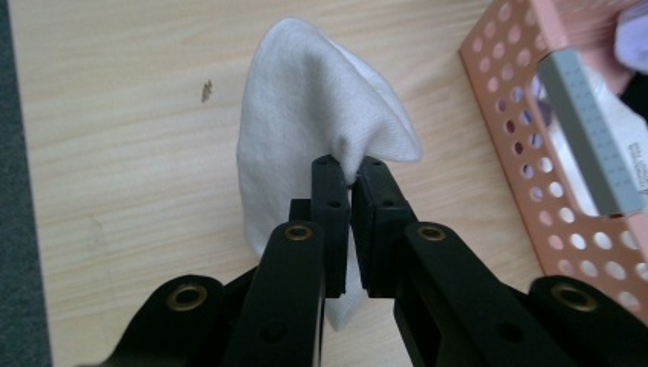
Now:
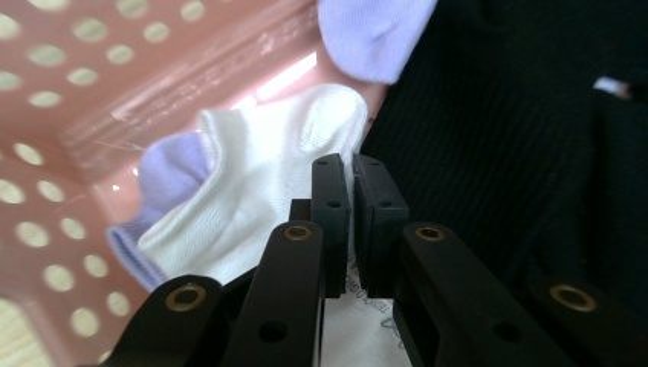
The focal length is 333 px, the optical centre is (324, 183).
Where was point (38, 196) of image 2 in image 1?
[493, 61]
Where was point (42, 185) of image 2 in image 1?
[487, 58]
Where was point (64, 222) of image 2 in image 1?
[495, 78]
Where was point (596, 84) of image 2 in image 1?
out of view
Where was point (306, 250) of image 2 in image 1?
on the gripper
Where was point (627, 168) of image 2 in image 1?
out of view
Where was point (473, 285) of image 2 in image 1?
on the gripper
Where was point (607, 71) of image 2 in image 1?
out of view
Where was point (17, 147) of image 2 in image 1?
[480, 38]
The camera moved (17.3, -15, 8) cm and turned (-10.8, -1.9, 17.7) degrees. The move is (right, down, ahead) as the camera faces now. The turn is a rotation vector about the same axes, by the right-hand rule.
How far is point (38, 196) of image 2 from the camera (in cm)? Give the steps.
In image 1: (493, 61)
Lens distortion: small
Corrected for the turn = (493, 61) rotated by (10.8, 1.9, -17.7) degrees = (465, -74)
Parallax in x = 465 - 38 = 427 px
Pixels from centre = 465 - 324 = 141 px
Depth = (focal length * move right - pixels from centre * move ahead) / parallax = (333 * 17.3 - 141 * 8) / 427 = (5760.9 - 1128) / 427 = 4632.9 / 427 = 10.8 cm
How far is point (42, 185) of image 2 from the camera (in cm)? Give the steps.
In image 1: (487, 58)
Lens distortion: small
Corrected for the turn = (487, 58) rotated by (10.8, 1.9, -17.7) degrees = (458, -76)
Parallax in x = 458 - 42 = 416 px
Pixels from centre = 458 - 324 = 134 px
Depth = (focal length * move right - pixels from centre * move ahead) / parallax = (333 * 17.3 - 134 * 8) / 416 = (5760.9 - 1072) / 416 = 4688.9 / 416 = 11.3 cm
